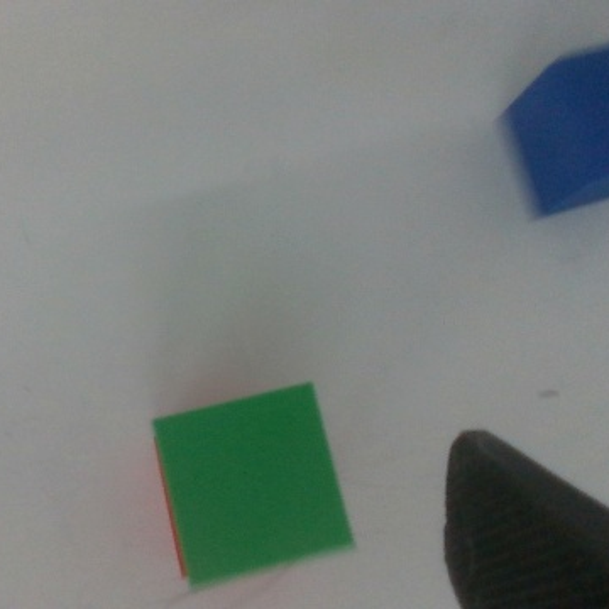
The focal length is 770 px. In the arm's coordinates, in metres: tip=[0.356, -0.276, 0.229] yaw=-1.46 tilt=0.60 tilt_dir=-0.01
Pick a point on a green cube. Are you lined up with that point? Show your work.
Green cube: at (251, 482)
Where the gripper would land, going straight down: (188, 497)
Error right in the picture ~ 0.018 m
Error up in the picture ~ 0.004 m
Picture right, in the arm's axes = (cos(yaw), sin(yaw)) = (cos(-1.46), sin(-1.46)) = (0.111, -0.994)
Picture up, in the arm's axes = (-sin(yaw), cos(yaw)) = (0.994, 0.111)
Move = error right * picture right + error up * picture up = 0.018 * (0.111, -0.994) + 0.004 * (0.994, 0.111) = (0.006, -0.017) m
Goal = tip + move = (0.356, -0.276) + (0.006, -0.017) = (0.362, -0.293) m
Length of the move = sqrt(0.006**2 + (-0.017)**2) = 0.018 m
Lined up (within 0.02 m)? 0.018 < 0.02, so yes
